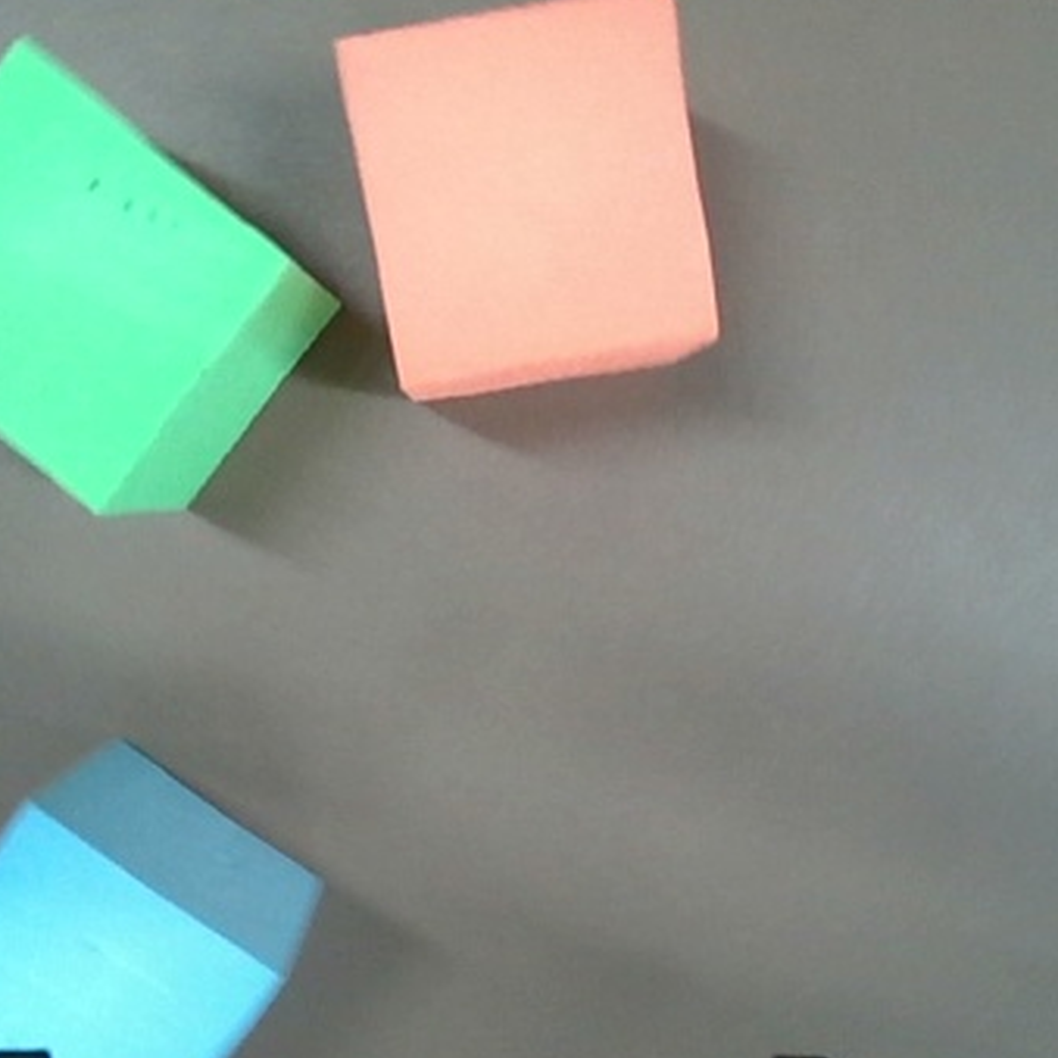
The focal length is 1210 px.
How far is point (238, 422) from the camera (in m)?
0.271
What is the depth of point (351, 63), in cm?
21.4
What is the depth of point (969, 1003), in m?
0.303
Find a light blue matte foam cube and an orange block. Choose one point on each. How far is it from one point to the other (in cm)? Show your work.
Light blue matte foam cube: pixel (126, 931), depth: about 24.0 cm
Orange block: pixel (522, 135), depth: about 21.5 cm
Offset across the image: about 16.7 cm
Depth offset = 24.0 - 21.5 = 2.5 cm
Straight-line distance = sqrt(offset across the image^2 + depth offset^2) = sqrt(16.7^2 + 2.5^2) = 16.9 cm
